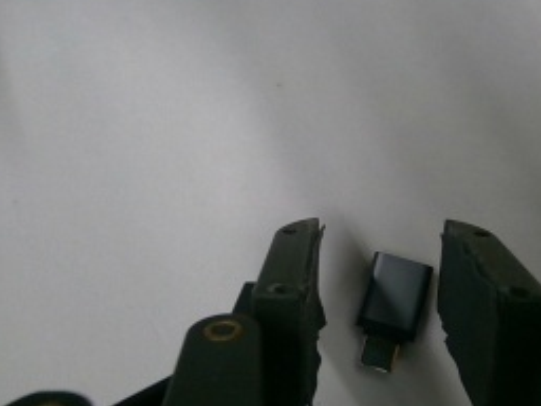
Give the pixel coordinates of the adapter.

column 396, row 294

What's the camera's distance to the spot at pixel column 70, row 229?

13.5 cm.

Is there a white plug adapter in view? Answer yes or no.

No.

